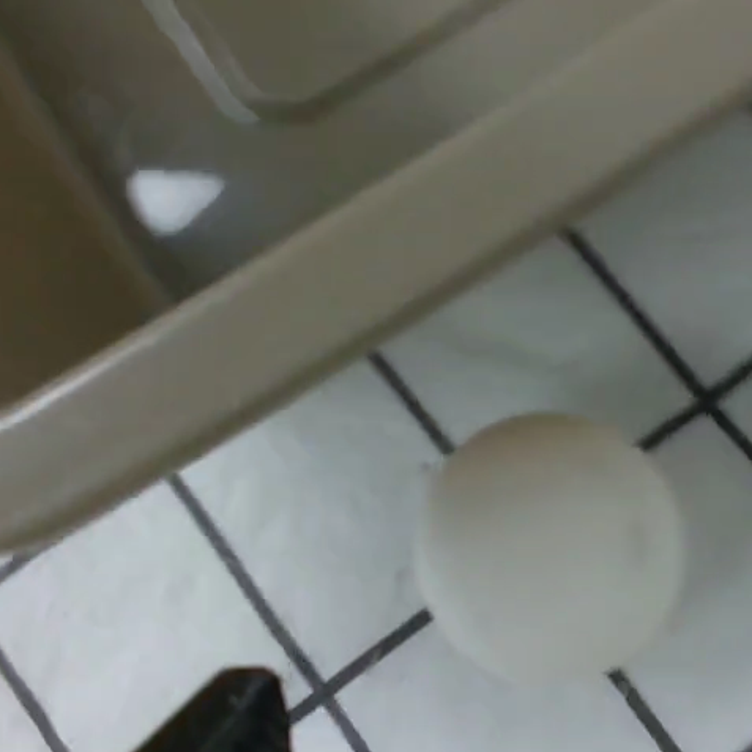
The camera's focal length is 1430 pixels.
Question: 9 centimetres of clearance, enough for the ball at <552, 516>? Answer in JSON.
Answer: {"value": true}

